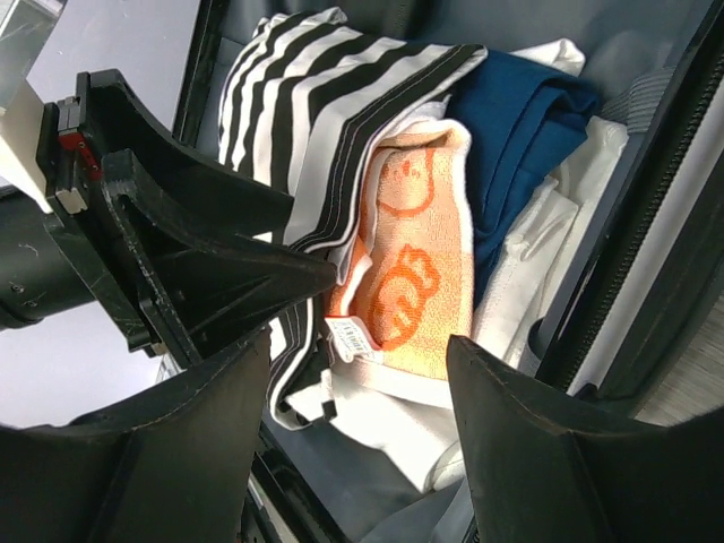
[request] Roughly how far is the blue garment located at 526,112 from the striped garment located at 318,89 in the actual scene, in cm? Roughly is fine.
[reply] ~11 cm
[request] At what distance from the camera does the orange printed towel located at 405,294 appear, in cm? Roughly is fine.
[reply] ~24 cm
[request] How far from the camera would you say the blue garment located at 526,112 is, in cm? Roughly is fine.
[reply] ~19 cm
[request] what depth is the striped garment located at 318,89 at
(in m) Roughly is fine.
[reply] ~0.24 m
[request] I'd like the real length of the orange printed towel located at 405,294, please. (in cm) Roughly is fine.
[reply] ~15 cm
